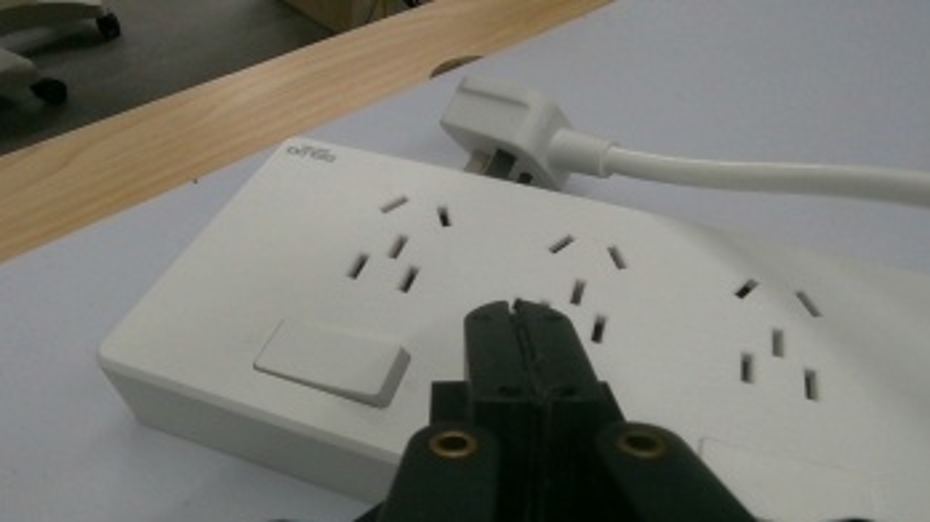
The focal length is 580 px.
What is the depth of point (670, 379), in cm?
11.7
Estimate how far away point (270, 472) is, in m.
0.130
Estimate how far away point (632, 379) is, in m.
0.117
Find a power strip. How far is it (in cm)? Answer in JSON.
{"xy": [824, 366], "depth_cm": 12.0}
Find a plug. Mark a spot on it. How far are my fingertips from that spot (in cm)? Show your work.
Where the fingertips would meet: at (502, 358), depth ≈ 11.4 cm
Plug: at (502, 118), depth ≈ 16.2 cm
Forward = object depth - fingertip depth = 16.2 - 11.4 = 4.8 cm
Right of the fingertips ≈ 0.4 cm
Down from the fingertips ≈ -6.4 cm
Distance = √(forward² + right² + down²) = √(4.8² + 0.4² + (-6.4)²) = 8.0 cm
